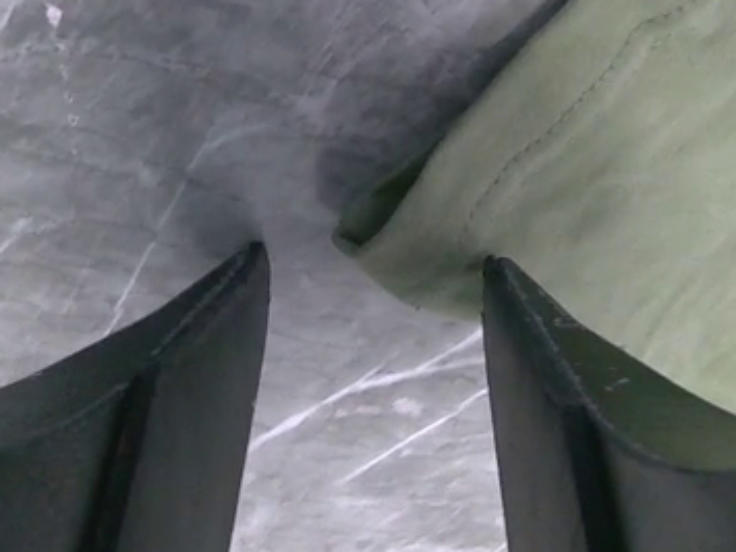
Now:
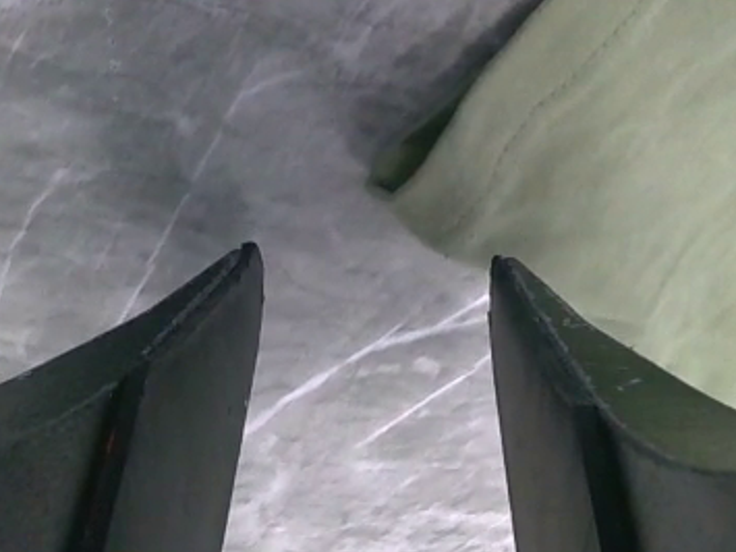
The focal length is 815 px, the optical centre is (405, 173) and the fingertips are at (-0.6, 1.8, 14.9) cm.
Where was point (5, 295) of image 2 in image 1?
out of view
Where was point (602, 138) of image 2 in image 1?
[582, 190]
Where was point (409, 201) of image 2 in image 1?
[381, 251]
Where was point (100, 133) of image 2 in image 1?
[61, 184]
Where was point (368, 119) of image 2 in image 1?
[336, 170]
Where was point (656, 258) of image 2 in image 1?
[643, 306]
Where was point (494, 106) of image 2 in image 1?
[466, 160]
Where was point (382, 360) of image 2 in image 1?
[361, 401]
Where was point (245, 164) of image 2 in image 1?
[211, 214]
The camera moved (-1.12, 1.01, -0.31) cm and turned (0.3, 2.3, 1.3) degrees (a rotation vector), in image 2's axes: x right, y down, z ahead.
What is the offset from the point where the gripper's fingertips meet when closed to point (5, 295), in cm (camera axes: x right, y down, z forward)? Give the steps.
Same point in image 1: out of view, so can't triangulate
Estimated depth ≈ 14.3 cm
Right of the camera = (x − centre x) × depth / focal length = (5 − 405) × 14.3 / 815 = -7.0 cm
Down from the camera = (y − centre y) × depth / focal length = (295 − 173) × 14.3 / 815 = 2.1 cm
Offset = (right, down, depth) − fingertips = (-7.0, 2.1, 14.3) − (-0.6, 1.8, 14.9) = (-6.4, 0.3, -0.6) cm
If I closed now, would that point be between the fingertips? no
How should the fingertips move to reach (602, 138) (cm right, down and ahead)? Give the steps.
Same point in image 1: (582, 190)
Lens distortion: small
With the camera's turn undone = (582, 190) rotated by (-0.3, -2.3, -1.3) degrees = (548, 190)
Shift in x = 548 − 602 = -54 px
Pixels from centre = 548 − 405 = 143 px
Depth = (focal length × move right − pixels from centre × move ahead) / shift = (815 × (-1.12) − 143 × (-0.31)) / (-54) = (-912.8 − (-44.33)) / (-54) = -868.47 / (-54) = 16.1 cm
Right of the camera = (x − centre x) × depth / focal length = (602 − 405) × 16.1 / 815 = 3.9 cm
Down from the camera = (y − centre y) × depth / focal length = (138 − 173) × 16.1 / 815 = -0.7 cm
Offset = (right, down, depth) − fingertips = (3.9, -0.7, 16.1) − (-0.6, 1.8, 14.9) = (4.5, -2.5, 1.2) cm
If I closed now, would that point be between the fingertips? no
